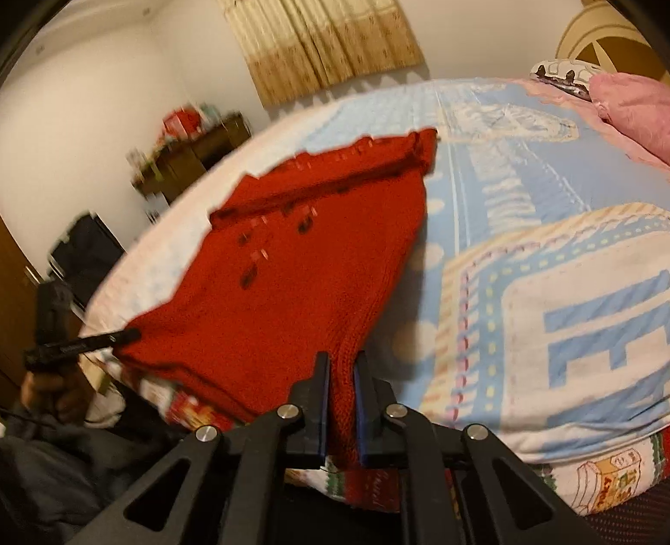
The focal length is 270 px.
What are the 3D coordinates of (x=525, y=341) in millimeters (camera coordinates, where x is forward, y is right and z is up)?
(117, 107, -37)

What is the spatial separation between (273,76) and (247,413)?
270.1 centimetres

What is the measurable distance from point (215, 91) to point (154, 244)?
2629 mm

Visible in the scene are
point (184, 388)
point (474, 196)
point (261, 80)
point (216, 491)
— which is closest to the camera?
point (216, 491)

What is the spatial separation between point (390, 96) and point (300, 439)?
1163mm

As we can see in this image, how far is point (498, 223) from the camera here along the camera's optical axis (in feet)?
0.604

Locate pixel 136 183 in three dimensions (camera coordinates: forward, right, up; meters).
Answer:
(1.767, -1.756, 0.831)

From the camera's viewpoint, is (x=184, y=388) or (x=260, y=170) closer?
(x=184, y=388)

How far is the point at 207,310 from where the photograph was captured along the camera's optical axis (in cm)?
26.7

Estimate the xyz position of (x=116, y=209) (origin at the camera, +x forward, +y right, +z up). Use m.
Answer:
(1.660, -1.877, 0.582)

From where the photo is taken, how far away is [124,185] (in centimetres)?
170.7

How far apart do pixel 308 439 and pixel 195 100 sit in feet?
11.174

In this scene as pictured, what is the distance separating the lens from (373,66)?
5.647ft

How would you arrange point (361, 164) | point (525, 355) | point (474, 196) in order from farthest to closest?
1. point (361, 164)
2. point (474, 196)
3. point (525, 355)

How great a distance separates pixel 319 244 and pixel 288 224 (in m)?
0.081

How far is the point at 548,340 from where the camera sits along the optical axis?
0.107 metres

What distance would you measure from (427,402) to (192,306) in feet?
0.902

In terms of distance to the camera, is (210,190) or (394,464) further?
(210,190)

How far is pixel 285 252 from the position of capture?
28.9 centimetres

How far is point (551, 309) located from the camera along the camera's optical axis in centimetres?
11.6

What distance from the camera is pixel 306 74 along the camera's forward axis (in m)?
1.889

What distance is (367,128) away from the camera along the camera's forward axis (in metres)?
0.591

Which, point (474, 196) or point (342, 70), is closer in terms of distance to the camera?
point (474, 196)
